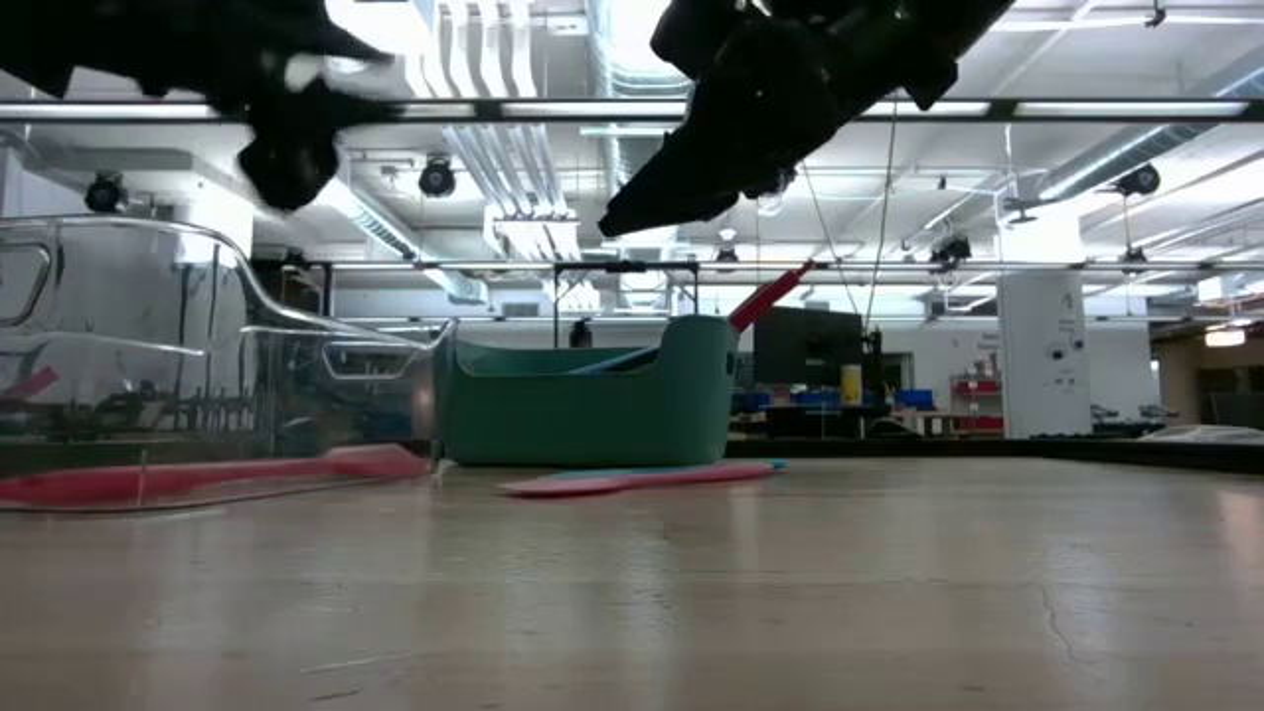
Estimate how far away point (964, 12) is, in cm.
35.9
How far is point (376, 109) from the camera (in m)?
0.364
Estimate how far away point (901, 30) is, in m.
0.351
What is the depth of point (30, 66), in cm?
36.0
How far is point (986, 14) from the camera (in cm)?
36.1
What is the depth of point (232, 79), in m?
0.371
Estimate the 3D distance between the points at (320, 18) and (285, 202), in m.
0.123
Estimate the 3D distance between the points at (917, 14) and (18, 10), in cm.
48.5
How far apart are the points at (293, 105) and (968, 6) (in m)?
0.383
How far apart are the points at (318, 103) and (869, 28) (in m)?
0.311
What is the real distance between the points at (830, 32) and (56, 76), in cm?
44.4
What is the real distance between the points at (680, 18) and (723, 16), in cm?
2.4
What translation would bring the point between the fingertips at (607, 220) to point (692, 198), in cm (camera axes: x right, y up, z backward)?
4.4, 0.4, 3.5
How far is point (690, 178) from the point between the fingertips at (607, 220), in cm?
5.7
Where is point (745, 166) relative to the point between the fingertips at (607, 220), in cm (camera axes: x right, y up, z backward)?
6.9, 1.7, 4.2
